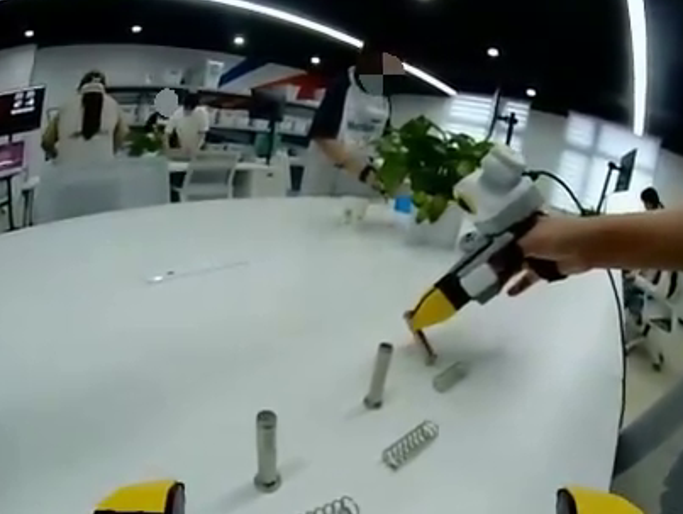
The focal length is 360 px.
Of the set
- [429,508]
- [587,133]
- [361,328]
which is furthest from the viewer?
[587,133]

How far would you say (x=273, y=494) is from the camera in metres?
0.179

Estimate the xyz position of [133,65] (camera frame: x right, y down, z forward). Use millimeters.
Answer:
(-2972, -2857, 3936)

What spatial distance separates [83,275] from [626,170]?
134.04 inches

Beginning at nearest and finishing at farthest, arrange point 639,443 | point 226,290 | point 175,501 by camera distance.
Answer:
point 175,501, point 639,443, point 226,290

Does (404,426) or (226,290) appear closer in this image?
(404,426)

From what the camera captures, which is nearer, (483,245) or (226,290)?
(483,245)

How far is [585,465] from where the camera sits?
0.209 m

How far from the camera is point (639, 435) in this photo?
23.5cm

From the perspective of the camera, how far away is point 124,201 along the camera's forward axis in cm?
103.1

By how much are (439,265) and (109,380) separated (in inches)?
25.19

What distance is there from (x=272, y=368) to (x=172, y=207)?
0.888m

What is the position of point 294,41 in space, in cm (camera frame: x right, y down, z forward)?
(-80.8, -340.3, 486.0)

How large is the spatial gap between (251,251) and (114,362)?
1.271ft

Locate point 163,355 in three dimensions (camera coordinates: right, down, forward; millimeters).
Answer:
(-172, 86, 303)

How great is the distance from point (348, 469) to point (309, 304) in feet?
0.861

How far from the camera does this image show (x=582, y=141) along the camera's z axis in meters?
3.798

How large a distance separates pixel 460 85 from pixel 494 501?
5526mm

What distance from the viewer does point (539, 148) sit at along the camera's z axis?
13.798ft

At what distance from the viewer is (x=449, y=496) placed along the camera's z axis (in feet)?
0.613

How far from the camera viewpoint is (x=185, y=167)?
107.94 inches

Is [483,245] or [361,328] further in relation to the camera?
[361,328]

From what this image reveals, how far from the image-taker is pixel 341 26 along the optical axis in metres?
4.157
